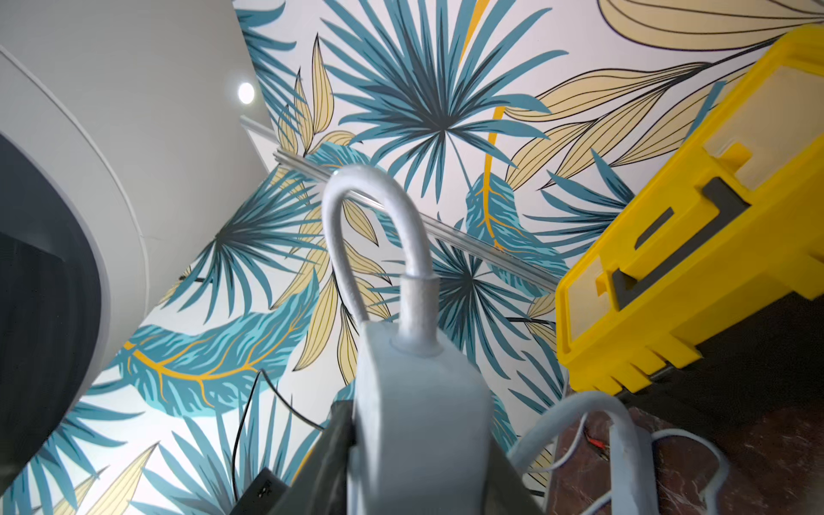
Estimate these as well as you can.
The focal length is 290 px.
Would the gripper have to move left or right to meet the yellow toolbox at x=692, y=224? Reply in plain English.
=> It's right for the yellow toolbox at x=692, y=224.
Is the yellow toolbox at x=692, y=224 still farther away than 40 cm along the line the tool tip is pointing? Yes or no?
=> No.
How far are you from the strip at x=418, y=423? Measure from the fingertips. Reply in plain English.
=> approx 3.7 cm
